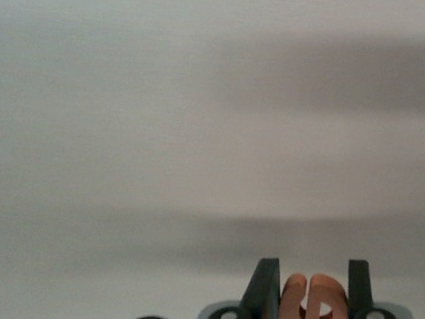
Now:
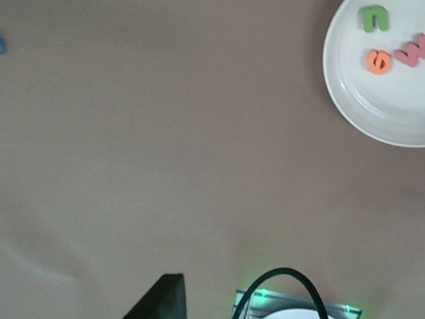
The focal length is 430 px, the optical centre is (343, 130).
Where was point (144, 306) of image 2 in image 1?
on the gripper
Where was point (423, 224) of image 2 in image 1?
out of view
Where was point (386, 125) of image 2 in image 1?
out of view
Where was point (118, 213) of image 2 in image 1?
out of view
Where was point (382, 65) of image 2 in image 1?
out of view
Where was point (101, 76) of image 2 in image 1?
out of view
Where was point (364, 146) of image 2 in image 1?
out of view
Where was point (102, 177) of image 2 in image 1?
out of view
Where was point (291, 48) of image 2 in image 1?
out of view
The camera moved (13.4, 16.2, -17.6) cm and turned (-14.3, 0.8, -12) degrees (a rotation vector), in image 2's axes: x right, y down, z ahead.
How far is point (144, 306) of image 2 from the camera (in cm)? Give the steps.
Same point in image 1: it moves with the camera, so can't triangulate
Depth by eye ≈ 12.5 cm
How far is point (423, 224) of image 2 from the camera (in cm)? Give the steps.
Same point in image 1: out of view, so can't triangulate
Depth by eye ≈ 56.4 cm
